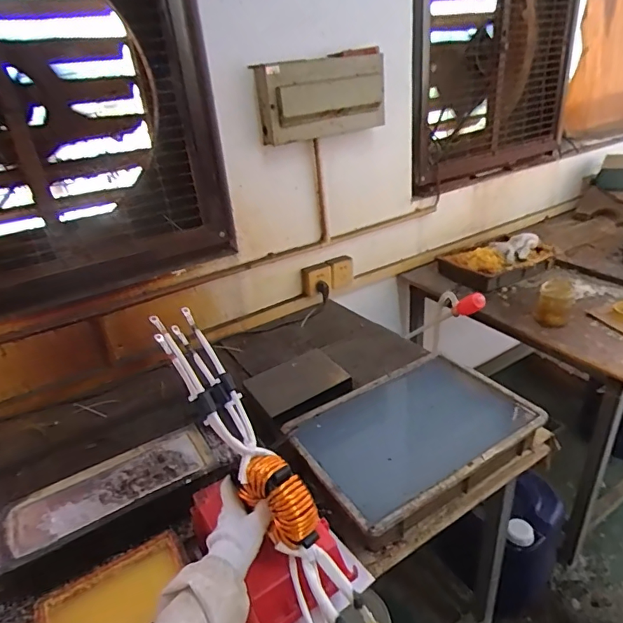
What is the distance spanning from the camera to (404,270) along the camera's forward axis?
1.71 metres

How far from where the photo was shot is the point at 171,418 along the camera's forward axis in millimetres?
1062

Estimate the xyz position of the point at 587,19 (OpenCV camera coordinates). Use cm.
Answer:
(108.4, -114.6, 183.9)

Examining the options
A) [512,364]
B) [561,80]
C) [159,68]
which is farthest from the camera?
[512,364]

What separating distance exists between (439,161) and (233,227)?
2.729ft

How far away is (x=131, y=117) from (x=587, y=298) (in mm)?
1475

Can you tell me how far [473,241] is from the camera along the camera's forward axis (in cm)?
187.0

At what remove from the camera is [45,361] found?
1164 millimetres

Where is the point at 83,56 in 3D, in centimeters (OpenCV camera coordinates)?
(-57.5, -64.3, 118.2)

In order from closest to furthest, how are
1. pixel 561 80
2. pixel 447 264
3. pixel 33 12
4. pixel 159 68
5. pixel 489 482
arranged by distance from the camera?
pixel 489 482, pixel 159 68, pixel 33 12, pixel 447 264, pixel 561 80

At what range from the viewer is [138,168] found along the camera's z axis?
1.44 metres

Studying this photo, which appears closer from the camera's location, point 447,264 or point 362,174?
point 362,174

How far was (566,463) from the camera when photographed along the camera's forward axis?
69.06 inches

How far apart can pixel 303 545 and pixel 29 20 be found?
150.0 centimetres

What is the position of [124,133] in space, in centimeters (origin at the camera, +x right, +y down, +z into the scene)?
(-57.0, -54.3, 142.6)

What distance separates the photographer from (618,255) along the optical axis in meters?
1.60

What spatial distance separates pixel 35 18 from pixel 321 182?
88.8 cm

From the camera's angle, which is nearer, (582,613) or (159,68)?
(159,68)

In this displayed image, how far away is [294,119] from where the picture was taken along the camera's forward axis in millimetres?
1200

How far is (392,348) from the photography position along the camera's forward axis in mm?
1281

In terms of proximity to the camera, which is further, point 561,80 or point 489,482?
point 561,80

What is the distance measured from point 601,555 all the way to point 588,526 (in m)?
0.11

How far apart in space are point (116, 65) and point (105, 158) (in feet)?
0.83
